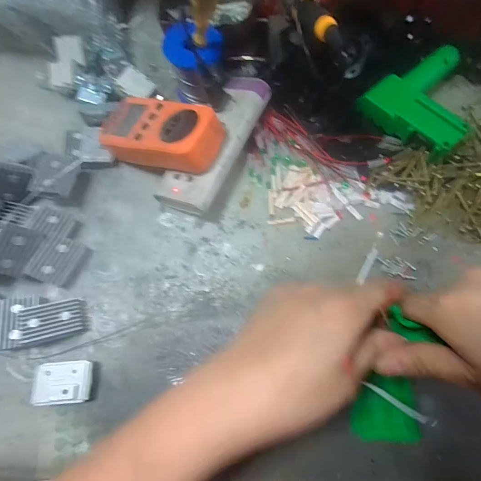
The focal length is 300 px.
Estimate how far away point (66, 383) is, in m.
0.254
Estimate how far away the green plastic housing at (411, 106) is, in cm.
35.3
